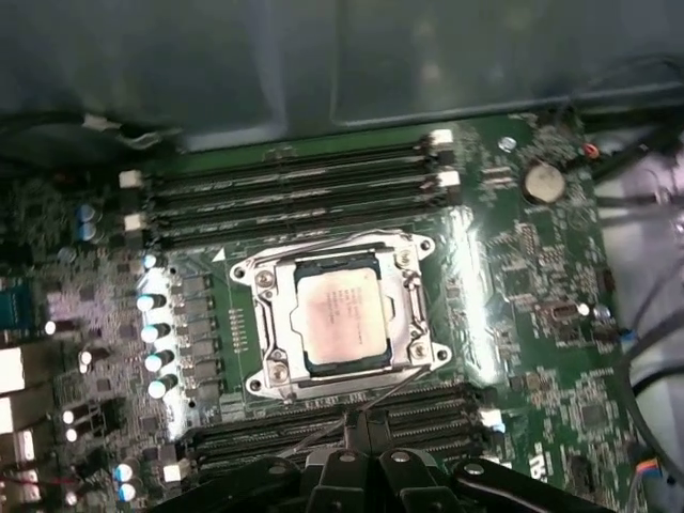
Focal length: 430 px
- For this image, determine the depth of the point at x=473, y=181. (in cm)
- about 22.2 cm
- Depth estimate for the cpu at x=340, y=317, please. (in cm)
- about 20.6 cm
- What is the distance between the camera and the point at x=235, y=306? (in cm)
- about 21.2 cm
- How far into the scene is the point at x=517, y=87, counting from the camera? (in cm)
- about 19.7 cm
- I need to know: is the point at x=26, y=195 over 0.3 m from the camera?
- no
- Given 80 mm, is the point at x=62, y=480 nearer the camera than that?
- no
